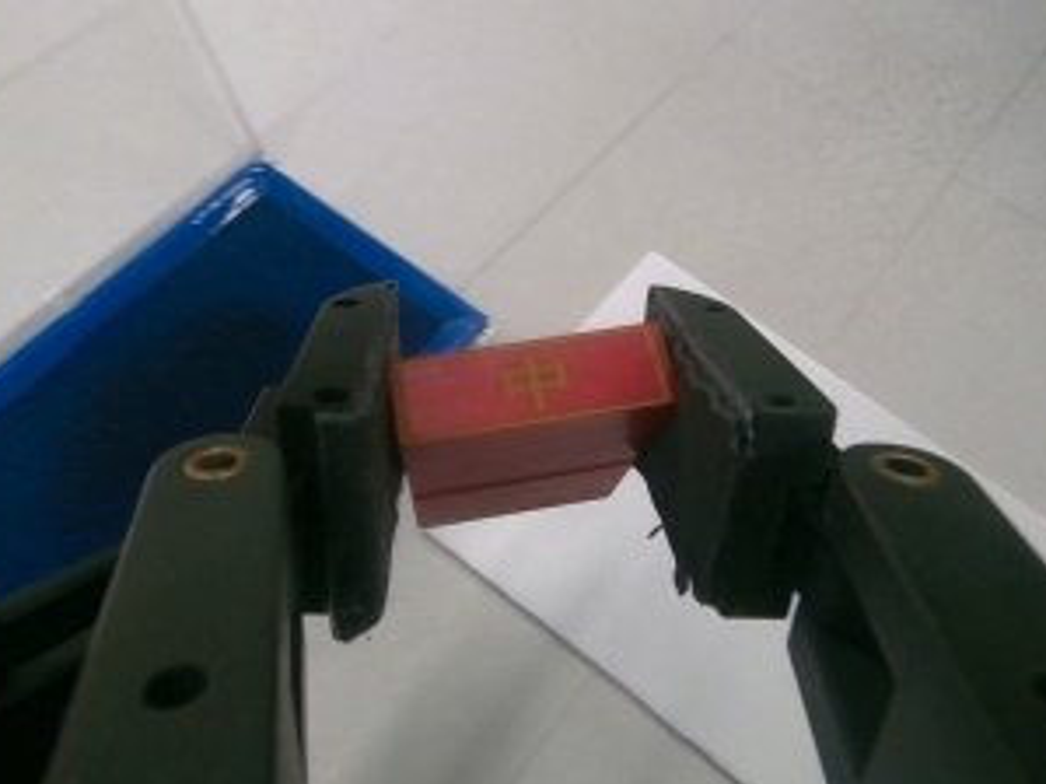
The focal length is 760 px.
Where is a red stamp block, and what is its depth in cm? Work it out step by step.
Location: (526, 421)
Edges: (400, 446), (672, 401)
Size in the image = √((672 - 400)² + (446 - 401)²) = 276 px
Physical size ≈ 3.5 cm
Depth = focal length · physical size / size in the image = 760 · 3.5 / 276 = 9.6 cm
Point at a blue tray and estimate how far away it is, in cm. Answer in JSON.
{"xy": [103, 393], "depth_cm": 18.3}
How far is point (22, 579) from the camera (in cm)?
16.3
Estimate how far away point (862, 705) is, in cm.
7.2
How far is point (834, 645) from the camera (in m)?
0.076
